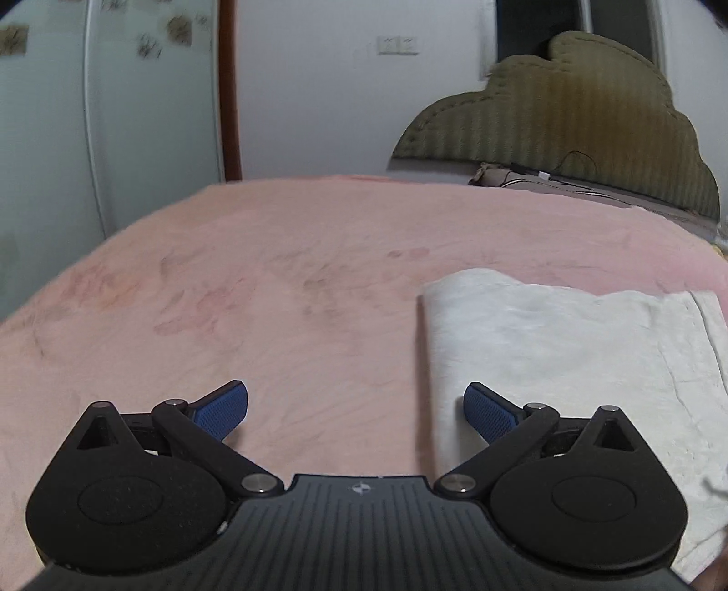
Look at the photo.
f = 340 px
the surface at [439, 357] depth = 18.6 cm
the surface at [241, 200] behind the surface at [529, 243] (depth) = 13.6 cm
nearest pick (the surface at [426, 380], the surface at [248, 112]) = the surface at [426, 380]
